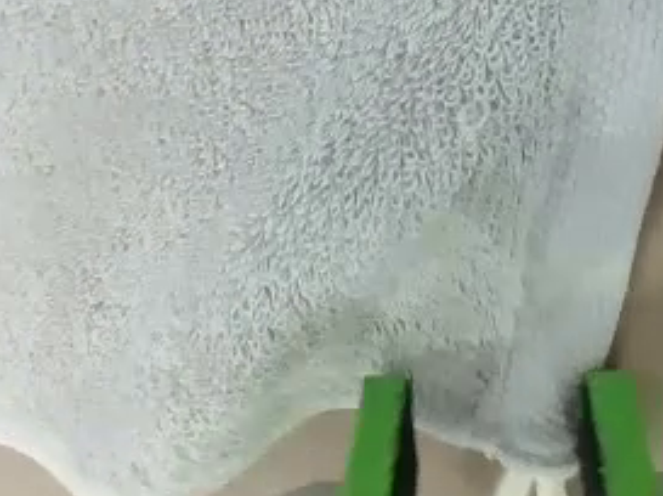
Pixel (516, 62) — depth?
approximately 132mm
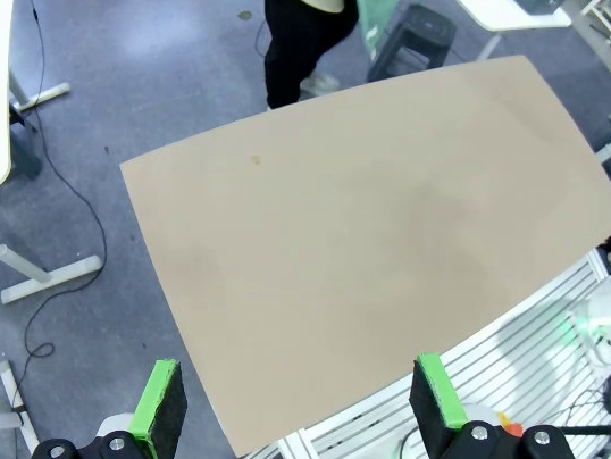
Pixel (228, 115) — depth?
approximately 1900mm
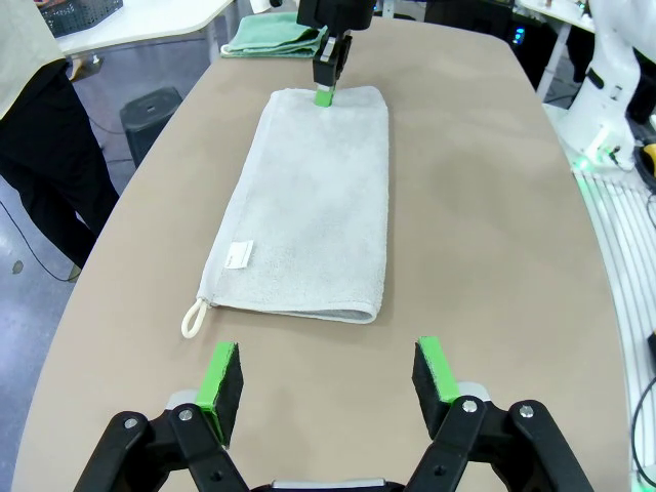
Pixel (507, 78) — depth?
approximately 590mm
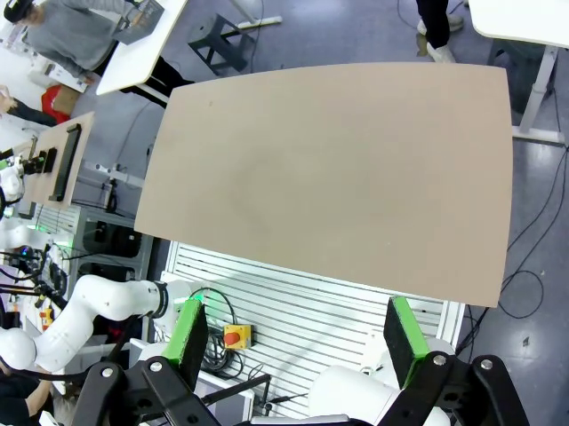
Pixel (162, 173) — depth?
approximately 1122mm
